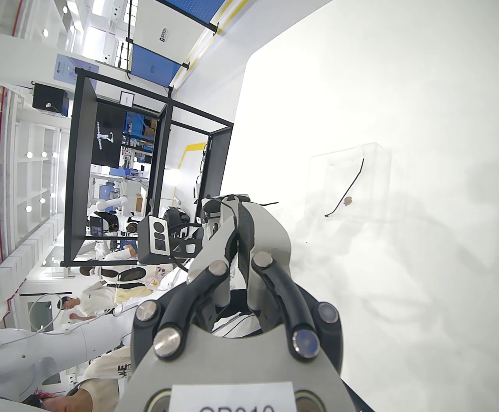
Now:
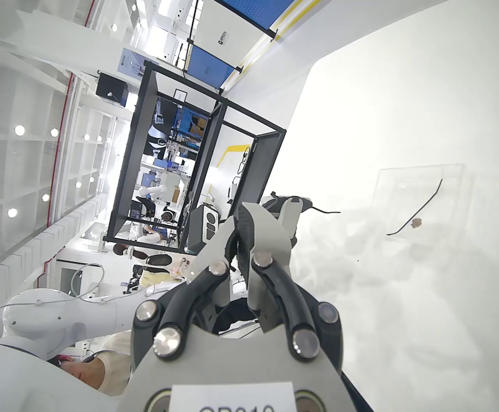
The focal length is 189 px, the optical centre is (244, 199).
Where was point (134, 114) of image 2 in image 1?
[72, 124]
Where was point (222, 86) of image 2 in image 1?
[171, 83]
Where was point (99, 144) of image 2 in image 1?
[44, 160]
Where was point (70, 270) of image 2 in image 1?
[37, 303]
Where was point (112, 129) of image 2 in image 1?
[57, 142]
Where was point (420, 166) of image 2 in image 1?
[346, 149]
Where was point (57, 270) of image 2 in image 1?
[23, 305]
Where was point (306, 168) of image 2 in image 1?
[255, 161]
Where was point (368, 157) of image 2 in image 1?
[305, 145]
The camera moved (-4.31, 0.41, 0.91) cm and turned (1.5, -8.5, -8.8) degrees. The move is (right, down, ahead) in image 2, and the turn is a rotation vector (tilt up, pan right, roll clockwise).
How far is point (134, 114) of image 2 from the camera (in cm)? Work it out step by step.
In image 1: (72, 124)
Lens distortion: too large to triangulate
Depth ≈ 73.0 cm
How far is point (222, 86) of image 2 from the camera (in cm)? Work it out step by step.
In image 1: (171, 83)
Lens distortion: small
Without the rotation = (171, 83) rotated by (-1.5, 8.5, 8.8) degrees = (219, 87)
Shift in x = 219 − 222 = -3 px, too small to triangulate
Depth ≈ 343.9 cm
